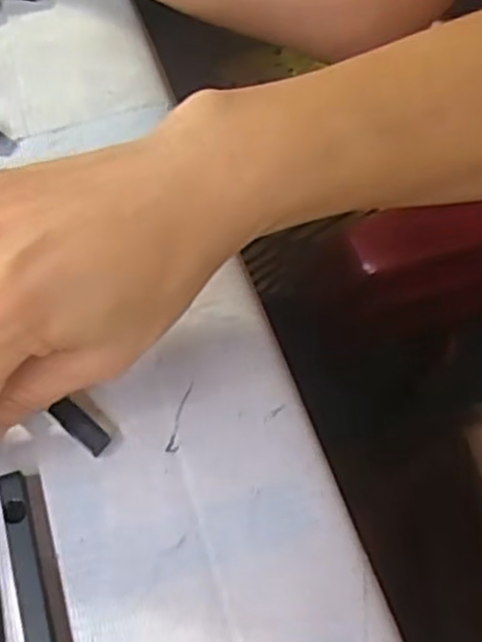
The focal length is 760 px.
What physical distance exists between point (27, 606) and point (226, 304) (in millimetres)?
121

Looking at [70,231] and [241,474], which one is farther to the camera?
[241,474]

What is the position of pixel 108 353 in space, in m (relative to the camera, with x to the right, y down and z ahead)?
(-0.039, 0.009, 0.224)

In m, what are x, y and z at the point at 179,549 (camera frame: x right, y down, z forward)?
(-0.020, 0.072, 0.250)

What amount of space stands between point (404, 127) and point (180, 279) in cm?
8.5

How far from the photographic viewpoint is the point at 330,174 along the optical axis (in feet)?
0.77

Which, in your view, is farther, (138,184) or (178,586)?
(178,586)

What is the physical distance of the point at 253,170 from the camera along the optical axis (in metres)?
0.22

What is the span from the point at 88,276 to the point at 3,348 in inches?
1.21

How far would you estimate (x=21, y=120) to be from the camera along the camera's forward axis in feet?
1.04

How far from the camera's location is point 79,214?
21.2cm

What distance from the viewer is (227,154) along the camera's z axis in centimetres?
22.4

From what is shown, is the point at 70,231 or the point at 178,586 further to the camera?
the point at 178,586

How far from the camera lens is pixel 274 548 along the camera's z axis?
25.2cm

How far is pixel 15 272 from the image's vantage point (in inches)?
7.97

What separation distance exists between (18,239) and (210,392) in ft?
0.31

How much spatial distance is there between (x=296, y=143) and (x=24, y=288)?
0.09 m

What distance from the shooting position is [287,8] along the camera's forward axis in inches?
12.12

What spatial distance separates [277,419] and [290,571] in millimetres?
48

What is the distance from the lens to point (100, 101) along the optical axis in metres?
0.32

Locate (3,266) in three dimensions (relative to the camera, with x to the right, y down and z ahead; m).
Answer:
(-0.065, -0.015, 0.202)
